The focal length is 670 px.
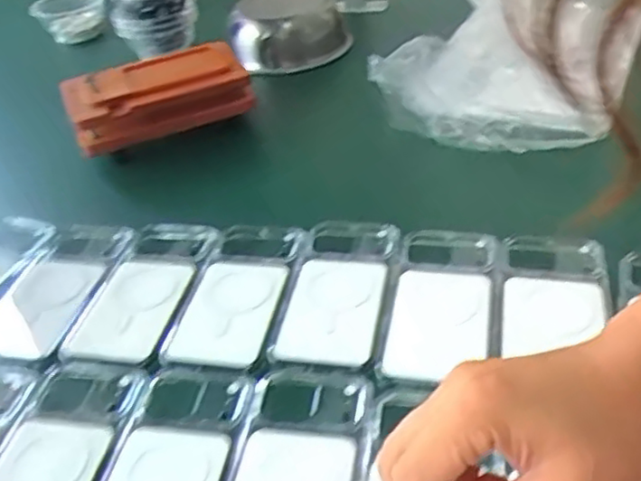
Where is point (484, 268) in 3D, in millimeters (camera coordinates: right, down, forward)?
(132, 22, 537)

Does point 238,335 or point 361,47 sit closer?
point 238,335

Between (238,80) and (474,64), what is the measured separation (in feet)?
0.95

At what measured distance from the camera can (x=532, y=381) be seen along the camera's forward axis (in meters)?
0.24

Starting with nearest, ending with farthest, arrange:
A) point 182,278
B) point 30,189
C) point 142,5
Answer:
point 182,278 → point 142,5 → point 30,189

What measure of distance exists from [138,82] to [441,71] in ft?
1.14

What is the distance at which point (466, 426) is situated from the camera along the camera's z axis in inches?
9.40

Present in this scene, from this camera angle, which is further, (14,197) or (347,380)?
(14,197)

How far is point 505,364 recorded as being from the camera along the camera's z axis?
0.25 meters

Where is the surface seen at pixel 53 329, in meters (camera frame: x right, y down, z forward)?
(-0.215, 0.072, 0.537)

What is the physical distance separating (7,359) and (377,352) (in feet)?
0.93

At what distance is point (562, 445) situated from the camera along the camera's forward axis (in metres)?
0.23

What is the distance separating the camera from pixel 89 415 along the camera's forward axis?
464 mm

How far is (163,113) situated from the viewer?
720 mm

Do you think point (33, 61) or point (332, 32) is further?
point (33, 61)

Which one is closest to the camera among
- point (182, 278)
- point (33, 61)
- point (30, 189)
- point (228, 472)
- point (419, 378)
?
point (228, 472)

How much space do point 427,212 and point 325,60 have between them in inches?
9.88

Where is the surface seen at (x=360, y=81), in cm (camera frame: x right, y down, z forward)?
(5.5, -21.7, 91.2)

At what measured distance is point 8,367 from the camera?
501 mm

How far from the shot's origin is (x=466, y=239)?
56.9cm

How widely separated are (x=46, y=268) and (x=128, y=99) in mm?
215

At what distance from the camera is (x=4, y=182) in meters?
1.21

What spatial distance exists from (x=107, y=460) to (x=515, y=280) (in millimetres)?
325
